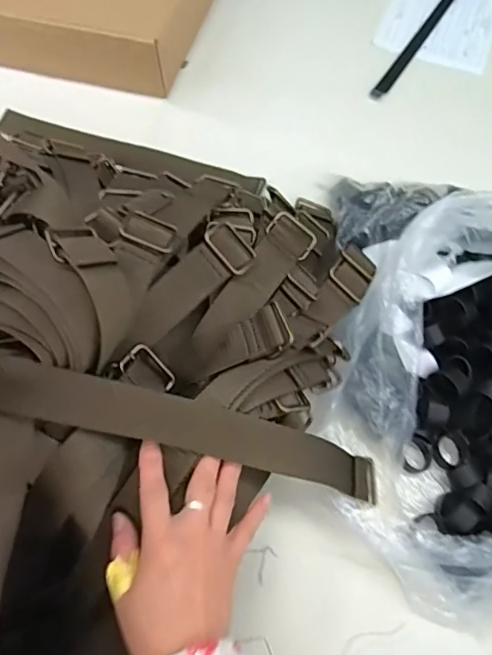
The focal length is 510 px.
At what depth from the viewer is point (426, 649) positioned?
40.8 centimetres

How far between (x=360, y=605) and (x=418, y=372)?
0.20 metres

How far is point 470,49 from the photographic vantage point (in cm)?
67.4

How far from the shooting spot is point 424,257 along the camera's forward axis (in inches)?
17.87

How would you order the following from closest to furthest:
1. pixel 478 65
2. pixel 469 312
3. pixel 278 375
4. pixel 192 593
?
pixel 192 593 → pixel 278 375 → pixel 469 312 → pixel 478 65

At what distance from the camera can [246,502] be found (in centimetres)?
37.9

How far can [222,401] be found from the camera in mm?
369

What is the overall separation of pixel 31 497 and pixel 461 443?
0.35 metres

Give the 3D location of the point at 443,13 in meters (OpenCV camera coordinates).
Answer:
(0.284, -0.451, 0.703)

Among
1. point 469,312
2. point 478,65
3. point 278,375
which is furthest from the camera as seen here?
point 478,65

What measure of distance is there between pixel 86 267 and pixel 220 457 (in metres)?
0.17

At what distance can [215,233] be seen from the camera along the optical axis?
40.7cm

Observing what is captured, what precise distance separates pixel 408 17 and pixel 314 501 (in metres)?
0.66

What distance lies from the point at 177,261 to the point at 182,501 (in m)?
0.18

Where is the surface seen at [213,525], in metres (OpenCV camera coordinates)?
(-0.022, 0.134, 0.350)

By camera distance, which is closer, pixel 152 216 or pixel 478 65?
pixel 152 216

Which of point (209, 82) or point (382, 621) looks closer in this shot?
point (382, 621)

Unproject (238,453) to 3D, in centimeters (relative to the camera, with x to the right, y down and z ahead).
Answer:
(-0.5, 9.1, 36.9)

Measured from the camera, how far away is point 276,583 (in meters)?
0.43

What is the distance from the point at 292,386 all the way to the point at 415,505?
0.541 feet

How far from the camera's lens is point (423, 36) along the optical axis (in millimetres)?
680

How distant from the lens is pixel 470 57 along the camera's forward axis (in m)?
0.67
